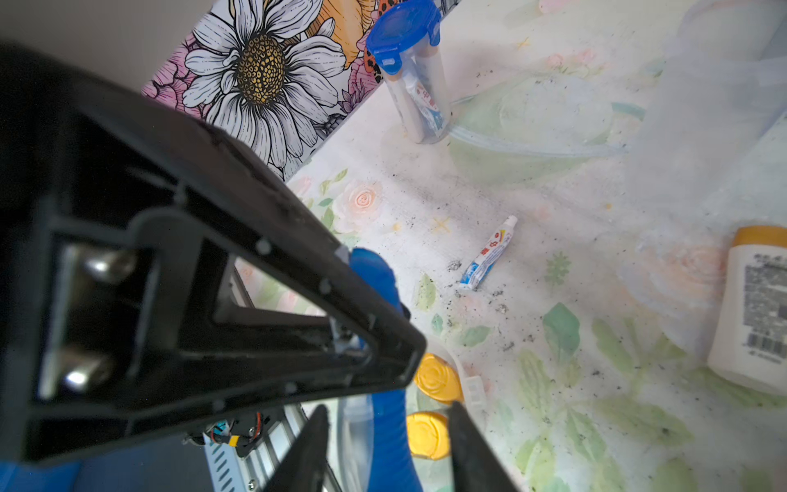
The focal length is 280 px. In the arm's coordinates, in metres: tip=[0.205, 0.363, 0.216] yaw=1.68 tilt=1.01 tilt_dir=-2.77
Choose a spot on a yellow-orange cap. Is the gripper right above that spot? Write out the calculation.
Yellow-orange cap: pixel (427, 424)
Spot straight below the gripper: (387, 414)
Error right in the picture ≈ -0.008 m, after correcting for the viewing angle (in raw pixels, the point is right of the landing spot)
Error up in the picture ≈ -0.004 m
Picture right, in the arm's axes = (cos(yaw), sin(yaw)) = (cos(1.68), sin(1.68)) = (-0.109, 0.994)
Picture up, in the arm's axes = (-sin(yaw), cos(yaw)) = (-0.994, -0.109)
Move = error right × picture right + error up × picture up = -0.008 × (-0.109, 0.994) + (-0.004) × (-0.994, -0.109) = (0.005, -0.008) m
Goal = tip + move = (0.205, 0.363) + (0.005, -0.008) = (0.210, 0.355) m
Distance to move = √(0.005² + (-0.008)²) = 0.009 m
Lined up (within 0.02 m)? 0.009 < 0.02, so yes
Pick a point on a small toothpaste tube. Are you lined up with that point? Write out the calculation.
Small toothpaste tube: pixel (498, 241)
Spot straight below the gripper: (387, 414)
Error right in the picture ≈ 0.055 m
Error up in the picture ≈ 0.160 m
Picture right, in the arm's axes = (cos(yaw), sin(yaw)) = (cos(1.68), sin(1.68)) = (-0.109, 0.994)
Picture up, in the arm's axes = (-sin(yaw), cos(yaw)) = (-0.994, -0.109)
Move = error right × picture right + error up × picture up = 0.055 × (-0.109, 0.994) + 0.160 × (-0.994, -0.109) = (-0.165, 0.037) m
Goal = tip + move = (0.205, 0.363) + (-0.165, 0.037) = (0.040, 0.400) m
Distance to move = √((-0.165)² + 0.037²) = 0.169 m
Lined up (within 0.02 m)? 0.169 ≥ 0.02, so no
